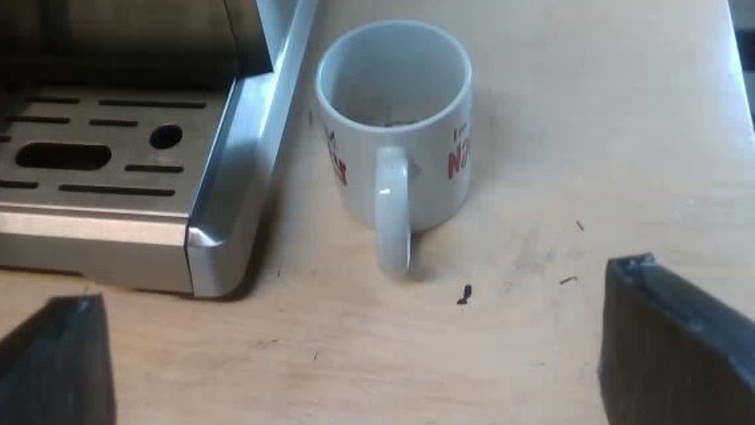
<question>Width of the mug at <397, 131> please. [meters] Format: JSON</question>
<answer>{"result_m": 0.078}</answer>
<question>The mug at <397, 131> length (meters)? Format: JSON</question>
<answer>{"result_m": 0.140}</answer>
<question>Of the mug at <397, 131> and the slotted drip tray at <63, 157>, which lies nearer to the camera? Format: JSON</question>
<answer>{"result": "mug"}</answer>
